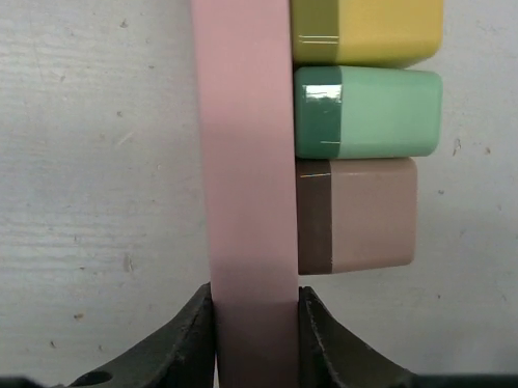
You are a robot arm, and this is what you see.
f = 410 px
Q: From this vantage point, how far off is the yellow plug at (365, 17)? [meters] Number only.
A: 0.112
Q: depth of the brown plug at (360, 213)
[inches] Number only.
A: 5.4
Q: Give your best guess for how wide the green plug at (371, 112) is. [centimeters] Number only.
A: 2.6
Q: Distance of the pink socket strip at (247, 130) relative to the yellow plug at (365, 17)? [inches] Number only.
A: 1.8
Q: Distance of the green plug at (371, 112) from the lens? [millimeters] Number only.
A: 119
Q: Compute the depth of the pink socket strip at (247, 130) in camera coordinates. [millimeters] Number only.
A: 113
